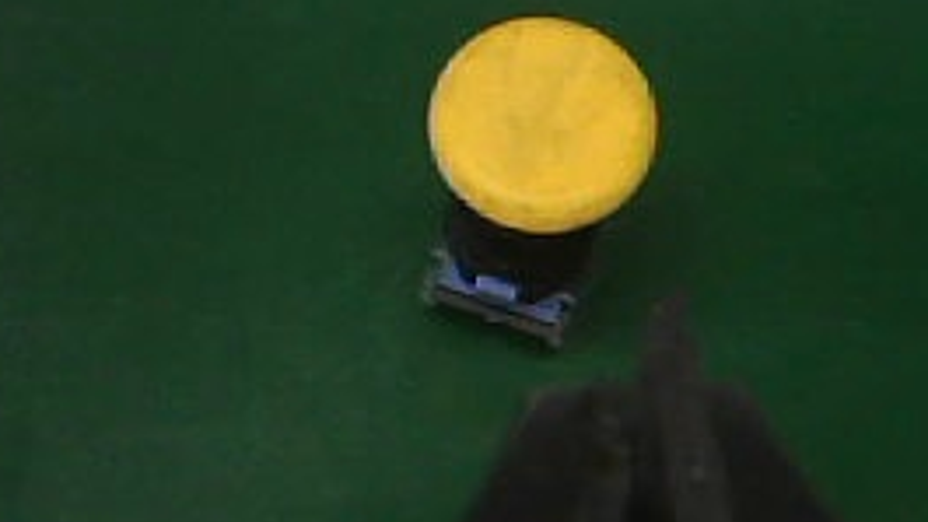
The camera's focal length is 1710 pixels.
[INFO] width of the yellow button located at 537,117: 39 millimetres.
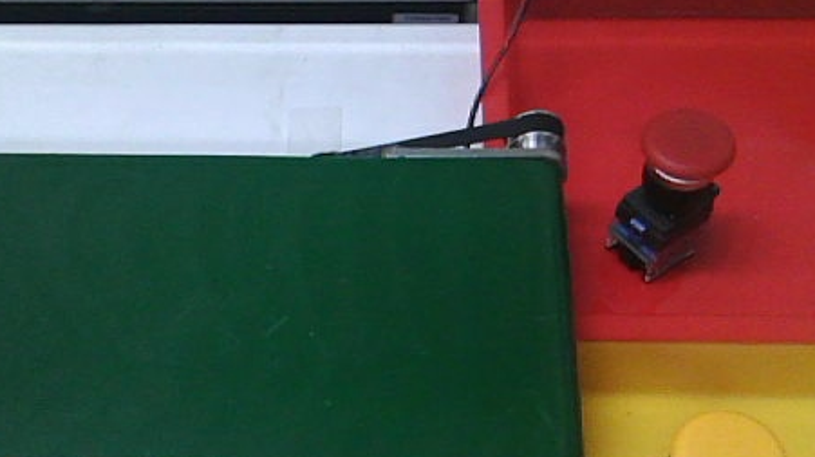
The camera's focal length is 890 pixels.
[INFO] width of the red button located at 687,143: 37 millimetres.
